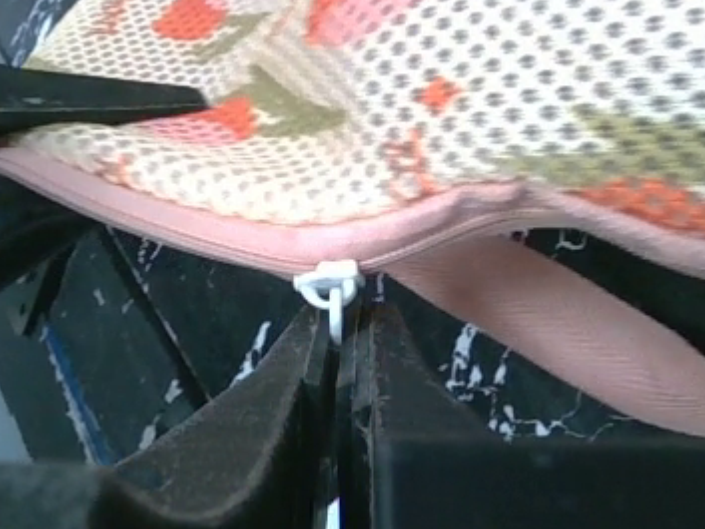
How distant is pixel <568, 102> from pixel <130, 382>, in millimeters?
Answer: Approximately 295 mm
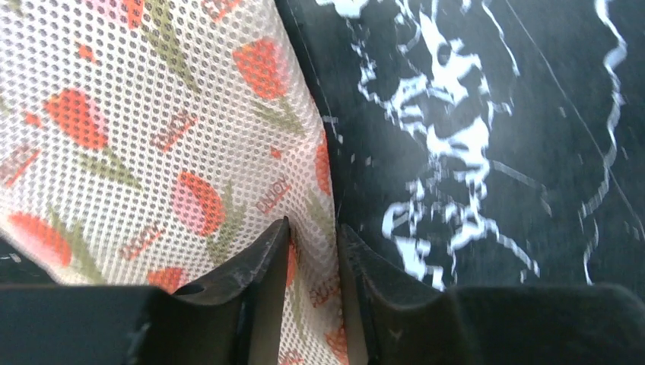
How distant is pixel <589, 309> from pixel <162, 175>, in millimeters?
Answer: Approximately 143 mm
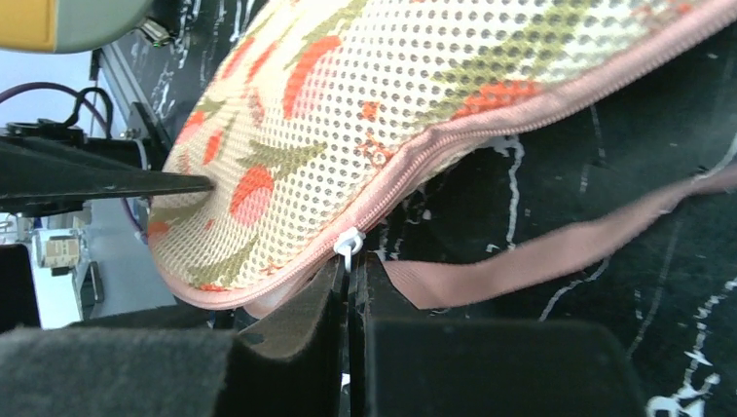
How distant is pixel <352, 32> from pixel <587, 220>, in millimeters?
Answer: Approximately 102 mm
